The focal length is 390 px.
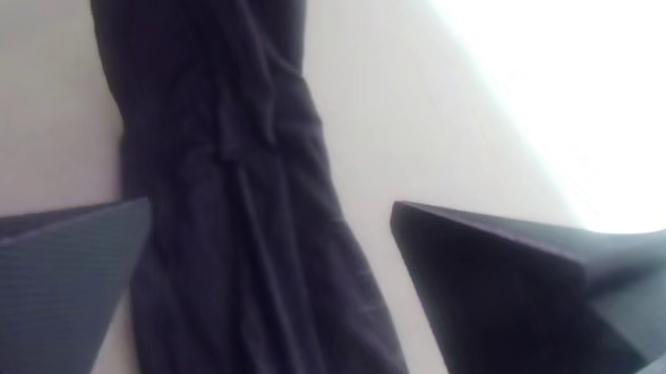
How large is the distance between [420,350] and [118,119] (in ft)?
1.071

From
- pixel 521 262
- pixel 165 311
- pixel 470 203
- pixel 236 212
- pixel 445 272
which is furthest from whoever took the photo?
pixel 470 203

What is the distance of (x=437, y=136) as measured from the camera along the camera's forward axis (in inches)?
14.23

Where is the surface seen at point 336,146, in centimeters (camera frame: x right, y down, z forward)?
(0.4, -3.5, 34.0)

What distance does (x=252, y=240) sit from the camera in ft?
0.912

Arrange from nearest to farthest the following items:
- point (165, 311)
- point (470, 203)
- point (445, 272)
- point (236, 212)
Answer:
1. point (445, 272)
2. point (165, 311)
3. point (236, 212)
4. point (470, 203)

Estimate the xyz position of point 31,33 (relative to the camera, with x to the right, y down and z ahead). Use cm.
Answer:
(-36.1, -17.1, 33.6)

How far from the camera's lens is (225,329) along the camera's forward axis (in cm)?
24.7

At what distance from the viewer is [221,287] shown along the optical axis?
262 millimetres

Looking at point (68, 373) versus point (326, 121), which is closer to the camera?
point (68, 373)

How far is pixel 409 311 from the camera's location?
29.2 cm

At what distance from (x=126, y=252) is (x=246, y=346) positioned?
0.181 metres

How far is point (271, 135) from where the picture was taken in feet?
1.033

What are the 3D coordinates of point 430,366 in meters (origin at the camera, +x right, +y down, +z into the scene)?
(0.079, 0.142, 0.276)

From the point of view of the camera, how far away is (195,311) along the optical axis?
0.251 m

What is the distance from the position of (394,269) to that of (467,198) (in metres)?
0.095

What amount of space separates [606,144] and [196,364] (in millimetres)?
488

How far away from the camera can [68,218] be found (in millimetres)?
62

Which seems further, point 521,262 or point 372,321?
point 372,321

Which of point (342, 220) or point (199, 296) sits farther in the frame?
point (342, 220)

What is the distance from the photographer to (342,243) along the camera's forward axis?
295mm

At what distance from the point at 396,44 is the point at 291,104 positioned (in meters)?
0.157

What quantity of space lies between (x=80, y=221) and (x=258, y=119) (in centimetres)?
25.3
